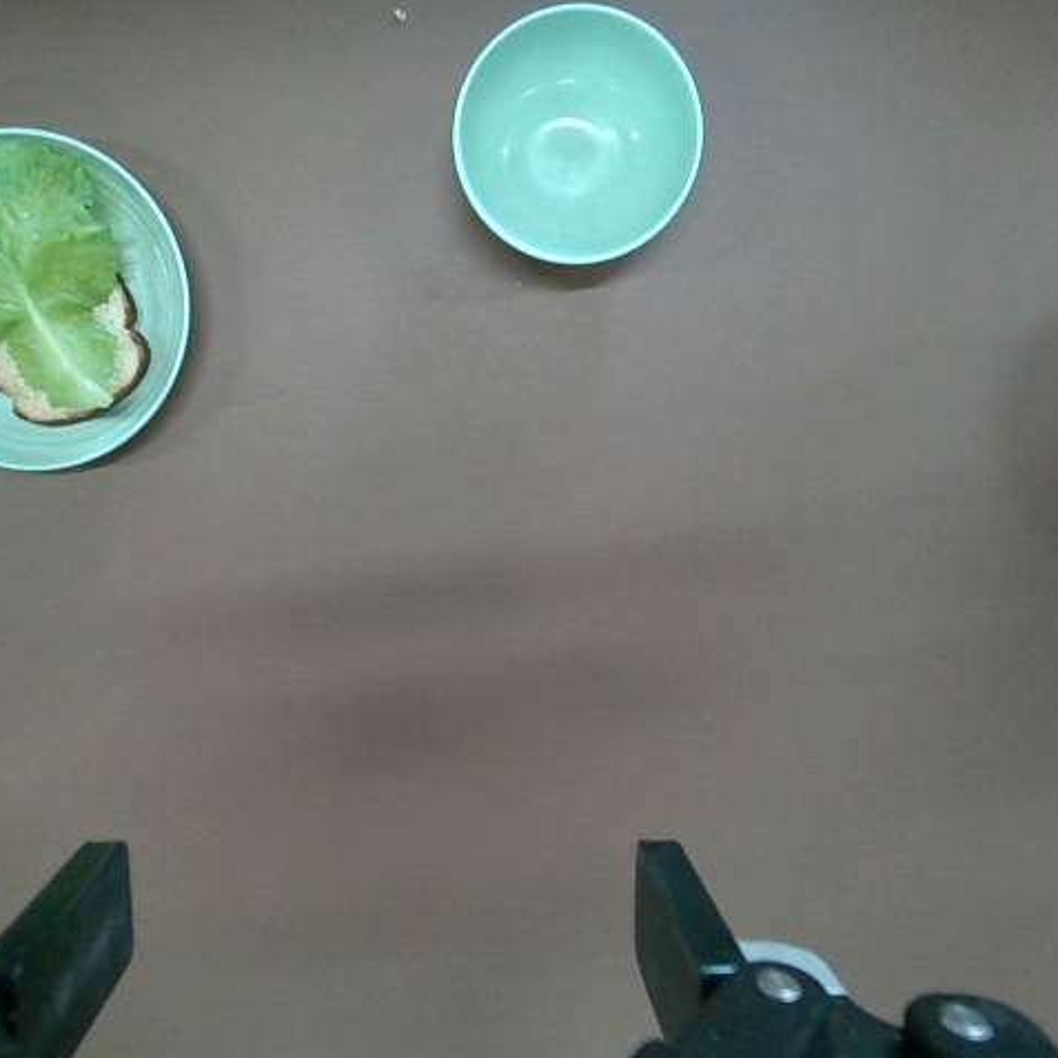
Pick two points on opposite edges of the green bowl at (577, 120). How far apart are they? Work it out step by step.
Actual span ~ 13.6 cm
Edge pixels: (453, 133), (702, 133)
Apparent span = 702 - 453 = 249 px
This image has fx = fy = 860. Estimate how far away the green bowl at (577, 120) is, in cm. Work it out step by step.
Depth = focal length * actual span / apparent span = 860 * 13.6 / 249 = 47.0 cm
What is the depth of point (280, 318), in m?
0.53
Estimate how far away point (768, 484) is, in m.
0.54
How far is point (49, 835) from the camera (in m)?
0.58
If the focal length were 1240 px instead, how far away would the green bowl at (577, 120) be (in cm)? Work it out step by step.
Depth = focal length * actual span / apparent span = 1240 * 13.6 / 249 = 67.7 cm
